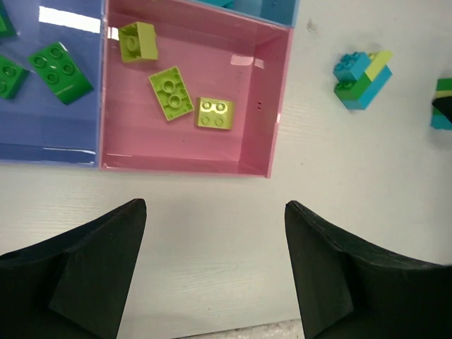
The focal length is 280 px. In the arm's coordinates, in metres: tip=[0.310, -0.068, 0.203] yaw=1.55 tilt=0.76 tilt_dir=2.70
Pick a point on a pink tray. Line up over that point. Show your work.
Pink tray: at (231, 56)
Spot straight below the gripper: (169, 167)
Error right in the picture ≈ 0.085 m
Error up in the picture ≈ 0.116 m
Picture right, in the arm's axes = (cos(yaw), sin(yaw)) = (cos(1.55), sin(1.55)) = (0.021, 1.000)
Picture up, in the arm's axes = (-sin(yaw), cos(yaw)) = (-1.000, 0.021)
Move = error right × picture right + error up × picture up = 0.085 × (0.021, 1.000) + 0.116 × (-1.000, 0.021) = (-0.114, 0.087) m
Goal = tip + move = (0.310, -0.068) + (-0.114, 0.087) = (0.196, 0.019) m
Distance to move = √((-0.114)² + 0.087²) = 0.143 m
Lined up before the move (within 0.02 m)? 0.143 ≥ 0.02, so no
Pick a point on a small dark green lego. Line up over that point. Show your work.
Small dark green lego: at (52, 63)
Spot straight below the gripper: (169, 167)
Error right in the picture ≈ -0.096 m
Error up in the picture ≈ 0.094 m
Picture right, in the arm's axes = (cos(yaw), sin(yaw)) = (cos(1.55), sin(1.55)) = (0.021, 1.000)
Picture up, in the arm's axes = (-sin(yaw), cos(yaw)) = (-1.000, 0.021)
Move = error right × picture right + error up × picture up = -0.096 × (0.021, 1.000) + 0.094 × (-1.000, 0.021) = (-0.096, -0.094) m
Goal = tip + move = (0.310, -0.068) + (-0.096, -0.094) = (0.214, -0.162) m
Distance to move = √((-0.096)² + (-0.094)²) = 0.134 m
Lined up before the move (within 0.02 m)? 0.134 ≥ 0.02, so no
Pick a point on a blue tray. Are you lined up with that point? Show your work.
Blue tray: at (43, 130)
Spot straight below the gripper: (169, 167)
Error right in the picture ≈ -0.114 m
Error up in the picture ≈ 0.034 m
Picture right, in the arm's axes = (cos(yaw), sin(yaw)) = (cos(1.55), sin(1.55)) = (0.021, 1.000)
Picture up, in the arm's axes = (-sin(yaw), cos(yaw)) = (-1.000, 0.021)
Move = error right × picture right + error up × picture up = -0.114 × (0.021, 1.000) + 0.034 × (-1.000, 0.021) = (-0.036, -0.113) m
Goal = tip + move = (0.310, -0.068) + (-0.036, -0.113) = (0.274, -0.181) m
Distance to move = √((-0.036)² + (-0.113)²) = 0.119 m
Lined up (within 0.02 m)? 0.119 ≥ 0.02, so no
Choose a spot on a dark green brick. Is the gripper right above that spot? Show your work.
Dark green brick: at (346, 90)
Spot straight below the gripper: (169, 167)
Error right in the picture ≈ 0.236 m
Error up in the picture ≈ 0.084 m
Picture right, in the arm's axes = (cos(yaw), sin(yaw)) = (cos(1.55), sin(1.55)) = (0.021, 1.000)
Picture up, in the arm's axes = (-sin(yaw), cos(yaw)) = (-1.000, 0.021)
Move = error right × picture right + error up × picture up = 0.236 × (0.021, 1.000) + 0.084 × (-1.000, 0.021) = (-0.079, 0.238) m
Goal = tip + move = (0.310, -0.068) + (-0.079, 0.238) = (0.231, 0.170) m
Distance to move = √((-0.079)² + 0.238²) = 0.251 m
Lined up (within 0.02 m)? 0.251 ≥ 0.02, so no
